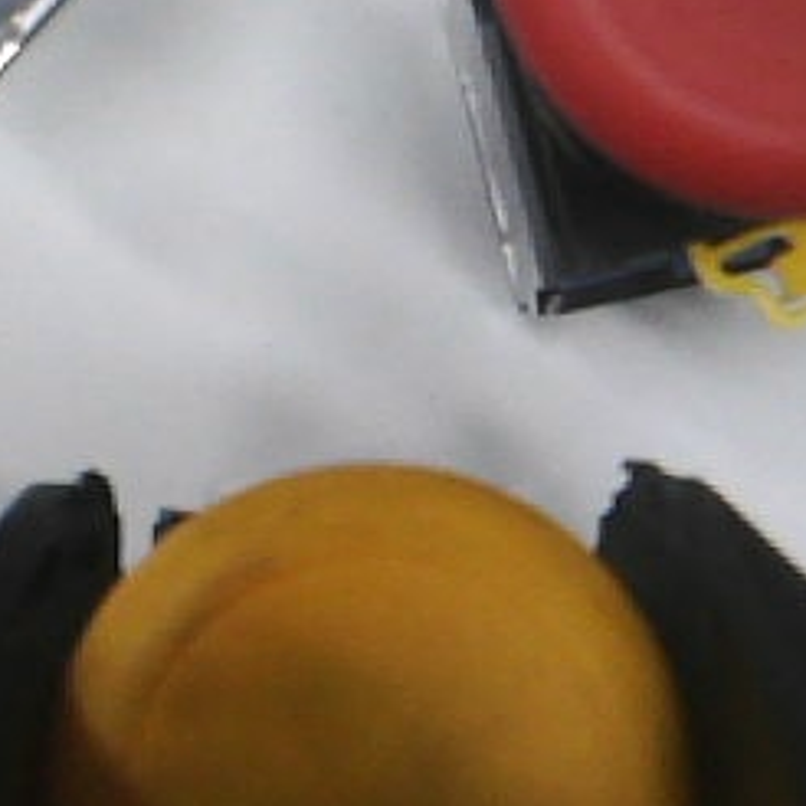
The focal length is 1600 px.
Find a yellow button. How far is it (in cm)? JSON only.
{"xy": [375, 804], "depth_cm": 9.2}
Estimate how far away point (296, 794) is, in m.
0.092
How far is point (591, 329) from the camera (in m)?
0.170
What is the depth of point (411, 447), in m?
0.168
